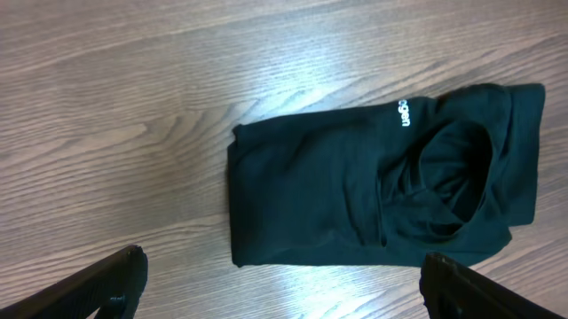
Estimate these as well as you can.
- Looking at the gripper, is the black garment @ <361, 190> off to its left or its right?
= right
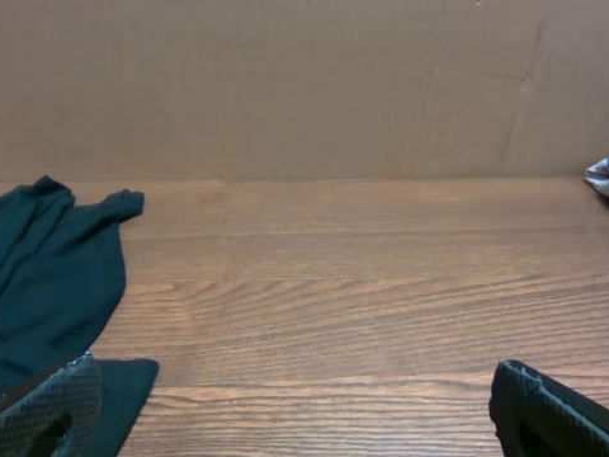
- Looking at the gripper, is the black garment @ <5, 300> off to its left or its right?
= left
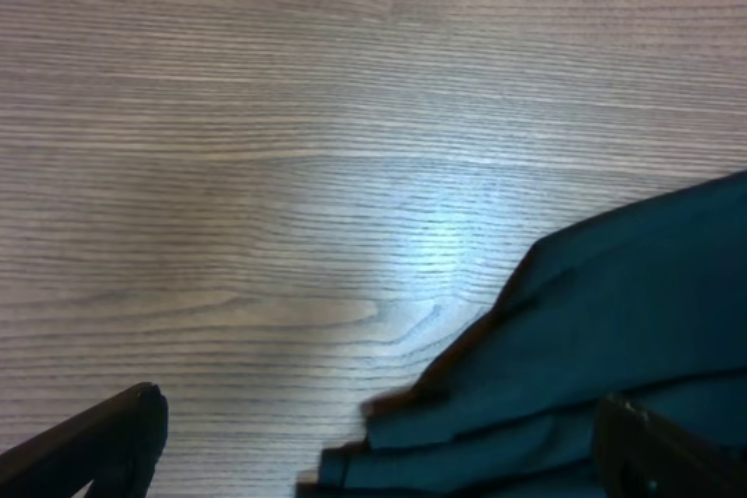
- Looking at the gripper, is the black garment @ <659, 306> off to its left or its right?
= right
